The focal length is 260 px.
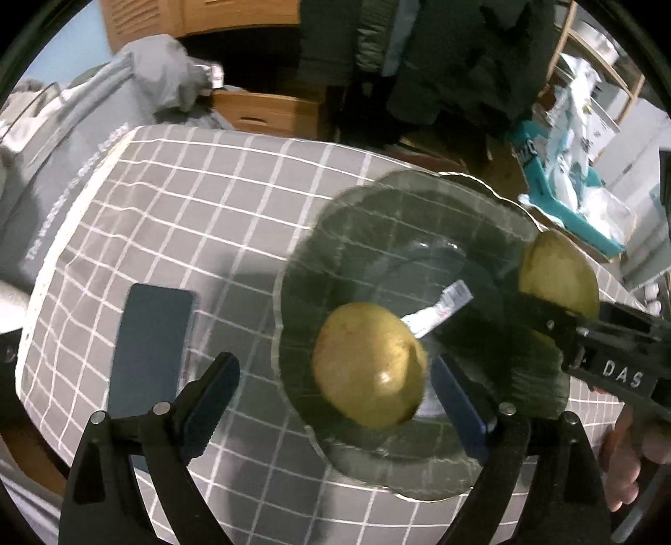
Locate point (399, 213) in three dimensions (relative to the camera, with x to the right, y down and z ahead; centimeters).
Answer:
(5.9, -6.3, 22.2)

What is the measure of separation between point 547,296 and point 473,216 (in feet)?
0.41

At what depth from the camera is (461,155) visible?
2.090 ft

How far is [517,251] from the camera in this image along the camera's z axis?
0.19 metres

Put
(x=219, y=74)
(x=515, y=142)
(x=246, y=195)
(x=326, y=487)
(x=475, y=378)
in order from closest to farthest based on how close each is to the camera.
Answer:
1. (x=326, y=487)
2. (x=475, y=378)
3. (x=246, y=195)
4. (x=515, y=142)
5. (x=219, y=74)

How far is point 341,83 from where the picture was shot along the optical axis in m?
0.37

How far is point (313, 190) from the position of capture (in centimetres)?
22.6

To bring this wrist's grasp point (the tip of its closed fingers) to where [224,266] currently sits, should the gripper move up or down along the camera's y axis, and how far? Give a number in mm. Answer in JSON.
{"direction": "up", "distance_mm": 49}

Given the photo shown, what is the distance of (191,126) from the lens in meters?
0.23

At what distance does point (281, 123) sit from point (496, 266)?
63.1 cm

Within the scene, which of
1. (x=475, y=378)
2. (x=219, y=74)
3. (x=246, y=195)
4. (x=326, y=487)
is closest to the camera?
(x=326, y=487)

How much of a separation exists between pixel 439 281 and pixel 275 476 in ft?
0.68

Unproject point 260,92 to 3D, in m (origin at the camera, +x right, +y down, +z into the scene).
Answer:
(-0.205, -0.536, 0.555)

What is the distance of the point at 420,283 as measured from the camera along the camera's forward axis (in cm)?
20.9

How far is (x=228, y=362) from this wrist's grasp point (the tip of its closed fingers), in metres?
0.06

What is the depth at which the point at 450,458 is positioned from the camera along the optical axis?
157 mm

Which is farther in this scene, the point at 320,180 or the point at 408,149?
the point at 408,149

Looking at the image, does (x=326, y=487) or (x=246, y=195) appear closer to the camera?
(x=326, y=487)

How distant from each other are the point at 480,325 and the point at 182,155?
34.8 centimetres

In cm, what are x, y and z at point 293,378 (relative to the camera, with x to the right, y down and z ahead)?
(-2.3, 5.6, 14.2)

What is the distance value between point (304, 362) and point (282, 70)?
809 millimetres

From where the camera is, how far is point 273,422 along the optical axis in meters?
0.17

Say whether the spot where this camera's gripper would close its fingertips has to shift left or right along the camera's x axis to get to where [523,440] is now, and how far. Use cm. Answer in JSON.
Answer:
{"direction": "right", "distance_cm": 5.4}

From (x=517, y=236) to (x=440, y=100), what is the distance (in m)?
0.30

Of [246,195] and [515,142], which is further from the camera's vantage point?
[515,142]

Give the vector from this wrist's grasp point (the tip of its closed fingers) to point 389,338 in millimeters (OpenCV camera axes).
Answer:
(31, -5, 6)

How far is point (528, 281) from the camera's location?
12.4cm
